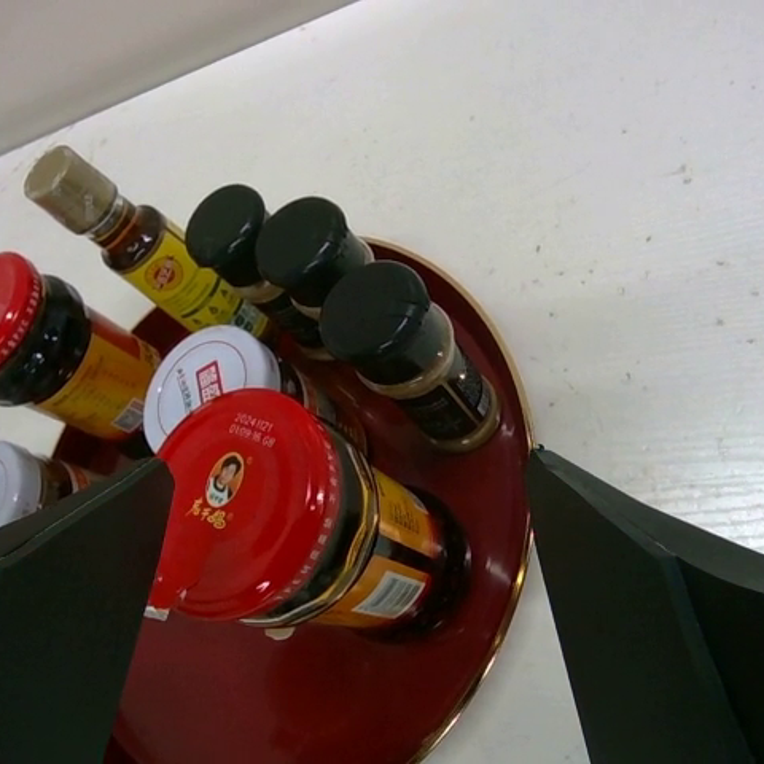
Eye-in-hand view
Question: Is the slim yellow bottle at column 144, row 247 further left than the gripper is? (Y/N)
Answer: Y

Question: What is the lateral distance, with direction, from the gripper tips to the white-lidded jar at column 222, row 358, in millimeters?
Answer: left: 53

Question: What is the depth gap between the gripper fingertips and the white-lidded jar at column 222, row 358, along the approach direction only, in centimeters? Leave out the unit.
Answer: 9.0

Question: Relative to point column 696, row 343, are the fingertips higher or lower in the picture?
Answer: lower

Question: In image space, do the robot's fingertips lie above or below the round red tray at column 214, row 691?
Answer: above

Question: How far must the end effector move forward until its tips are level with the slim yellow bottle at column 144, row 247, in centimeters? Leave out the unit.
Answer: 15.7

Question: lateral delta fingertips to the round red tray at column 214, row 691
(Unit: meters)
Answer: left: 0.070

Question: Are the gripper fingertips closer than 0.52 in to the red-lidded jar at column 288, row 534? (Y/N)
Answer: N

